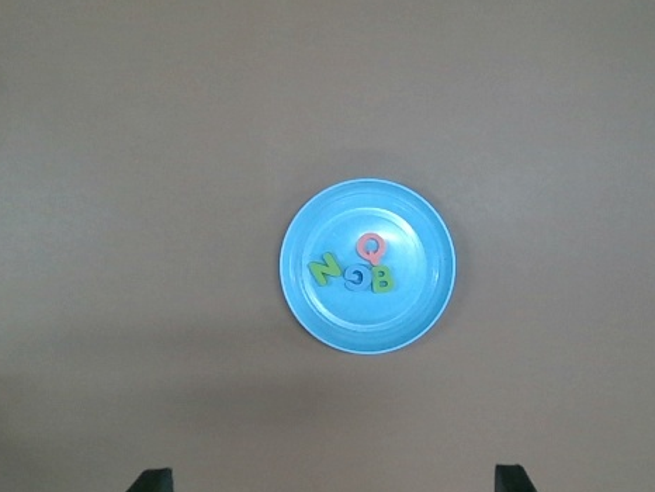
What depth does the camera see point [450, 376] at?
It's about 24.5 in away.
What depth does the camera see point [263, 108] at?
It's about 25.4 in away.
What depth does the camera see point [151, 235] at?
It's about 25.9 in away.
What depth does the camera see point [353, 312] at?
It's about 24.7 in away.
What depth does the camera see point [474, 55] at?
It's about 24.5 in away.
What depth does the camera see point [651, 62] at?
It's about 23.7 in away.
